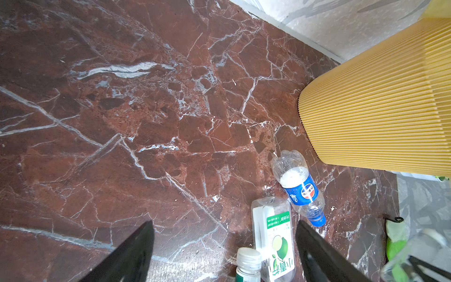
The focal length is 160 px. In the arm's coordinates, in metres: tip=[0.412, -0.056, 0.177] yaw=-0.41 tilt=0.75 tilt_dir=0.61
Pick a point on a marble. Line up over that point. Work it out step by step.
Marble: pixel (149, 94)
Where the gripper would land: (175, 192)
Gap right in the image ≈ -0.045 m
Gap up in the image ≈ 0.135 m
Image right, in the arm's axes = (cos(yaw), sin(yaw)) = (cos(-0.41), sin(-0.41)) = (0.917, -0.399)
Image up, in the arm's axes = (-sin(yaw), cos(yaw)) = (0.399, 0.917)
Move = gap right × image right + gap up × image up = -0.045 × (0.917, -0.399) + 0.135 × (0.399, 0.917) = (0.013, 0.142) m
Target = tip + move = (0.412, -0.056) + (0.013, 0.142) = (0.425, 0.086) m
Length of the move = √(0.013² + 0.142²) = 0.143 m
Already lined up (within 0.02 m)? 0.143 ≥ 0.02, so no
